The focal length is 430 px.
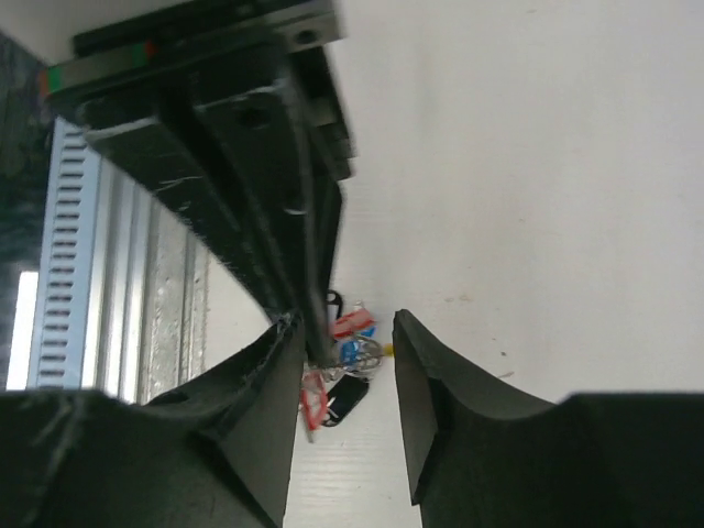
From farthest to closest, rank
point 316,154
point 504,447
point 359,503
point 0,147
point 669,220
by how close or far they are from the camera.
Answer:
point 669,220 → point 0,147 → point 359,503 → point 316,154 → point 504,447

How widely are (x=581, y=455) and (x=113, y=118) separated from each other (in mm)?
114

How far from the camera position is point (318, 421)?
1.047ft

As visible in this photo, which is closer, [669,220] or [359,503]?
[359,503]

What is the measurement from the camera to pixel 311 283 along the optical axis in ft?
0.51

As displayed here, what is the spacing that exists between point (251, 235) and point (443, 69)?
29.8cm

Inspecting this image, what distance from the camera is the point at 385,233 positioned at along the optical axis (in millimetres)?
344

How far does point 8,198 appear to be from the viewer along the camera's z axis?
0.33m

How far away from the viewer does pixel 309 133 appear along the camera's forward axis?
0.14 meters

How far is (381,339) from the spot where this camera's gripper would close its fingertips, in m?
0.19

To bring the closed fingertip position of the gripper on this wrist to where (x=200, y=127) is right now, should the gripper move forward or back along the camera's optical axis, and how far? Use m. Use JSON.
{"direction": "back", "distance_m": 0.029}

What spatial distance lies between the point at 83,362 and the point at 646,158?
19.26 inches

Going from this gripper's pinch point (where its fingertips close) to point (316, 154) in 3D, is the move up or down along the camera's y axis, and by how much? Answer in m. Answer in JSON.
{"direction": "up", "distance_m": 0.058}

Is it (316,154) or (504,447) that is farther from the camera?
(316,154)

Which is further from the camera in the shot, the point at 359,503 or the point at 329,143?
the point at 359,503

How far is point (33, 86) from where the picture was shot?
346mm

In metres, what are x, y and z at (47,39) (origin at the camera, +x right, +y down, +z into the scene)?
(-0.073, -0.055, 0.102)

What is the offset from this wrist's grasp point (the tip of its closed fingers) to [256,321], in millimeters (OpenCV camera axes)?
(-73, 24, 179)

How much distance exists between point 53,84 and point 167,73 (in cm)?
2.9

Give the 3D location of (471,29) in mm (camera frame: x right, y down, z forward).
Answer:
(104, -210, 375)

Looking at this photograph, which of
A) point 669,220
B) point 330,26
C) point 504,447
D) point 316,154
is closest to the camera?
point 504,447

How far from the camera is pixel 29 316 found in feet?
1.05

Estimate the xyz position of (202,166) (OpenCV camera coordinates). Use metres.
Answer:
(-0.042, -0.028, 0.120)

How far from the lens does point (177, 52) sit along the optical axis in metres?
0.10

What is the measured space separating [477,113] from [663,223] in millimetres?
184

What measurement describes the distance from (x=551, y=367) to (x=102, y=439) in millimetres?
358

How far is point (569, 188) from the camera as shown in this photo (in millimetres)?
360
